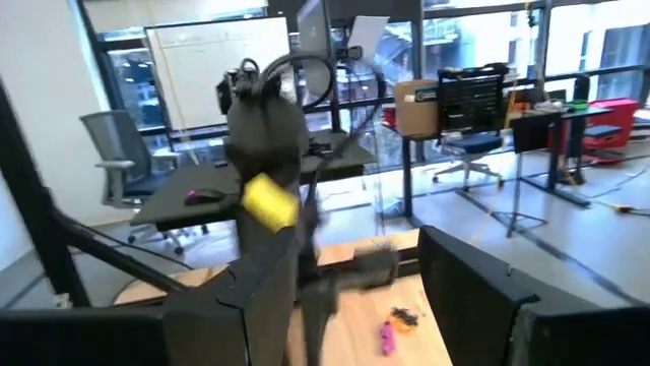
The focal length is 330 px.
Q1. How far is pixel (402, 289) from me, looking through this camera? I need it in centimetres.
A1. 65.7 cm, roughly.

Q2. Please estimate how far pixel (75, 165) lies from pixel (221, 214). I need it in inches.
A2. The distance is about 109.3 in.

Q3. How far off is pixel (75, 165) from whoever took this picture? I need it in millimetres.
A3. It's about 2948 mm away.

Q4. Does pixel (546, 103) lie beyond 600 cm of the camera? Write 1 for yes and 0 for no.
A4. 0

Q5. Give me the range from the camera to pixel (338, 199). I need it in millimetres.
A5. I'd estimate 3320 mm.

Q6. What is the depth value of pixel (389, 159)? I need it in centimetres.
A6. Pixel (389, 159) sits about 359.4 cm away.

